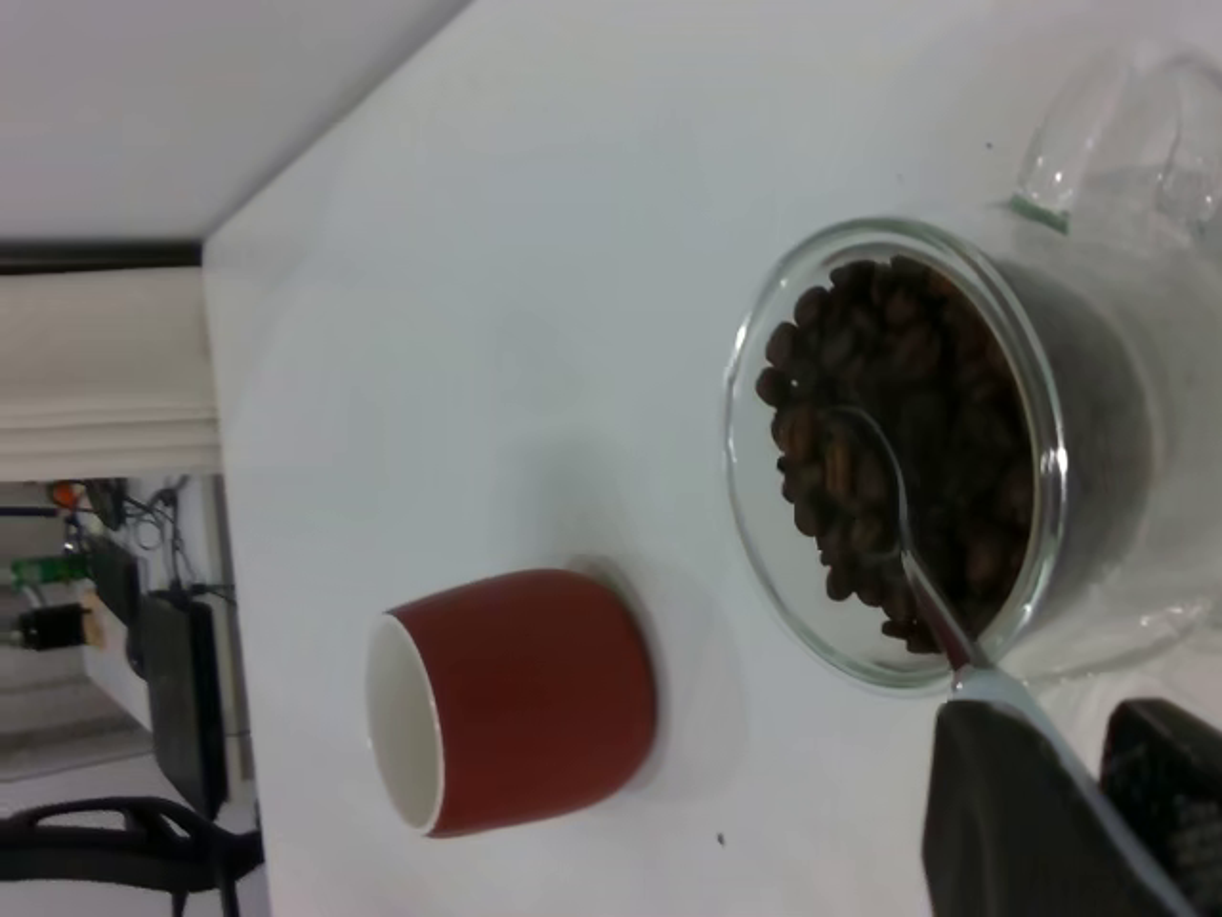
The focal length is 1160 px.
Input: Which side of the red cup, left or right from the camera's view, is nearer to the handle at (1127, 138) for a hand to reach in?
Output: right
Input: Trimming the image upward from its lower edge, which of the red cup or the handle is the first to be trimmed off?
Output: the red cup
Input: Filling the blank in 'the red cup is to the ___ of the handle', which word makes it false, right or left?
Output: right
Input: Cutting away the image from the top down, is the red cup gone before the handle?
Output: no
